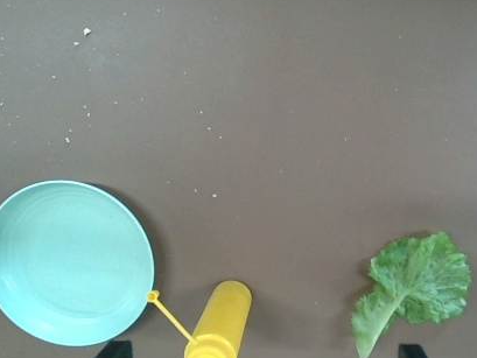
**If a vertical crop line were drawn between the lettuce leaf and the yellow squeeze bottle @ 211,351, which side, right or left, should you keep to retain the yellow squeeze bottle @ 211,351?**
left

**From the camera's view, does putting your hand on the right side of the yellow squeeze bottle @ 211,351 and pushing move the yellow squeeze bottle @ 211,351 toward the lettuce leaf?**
no

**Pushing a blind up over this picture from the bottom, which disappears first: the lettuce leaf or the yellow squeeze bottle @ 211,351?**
the yellow squeeze bottle

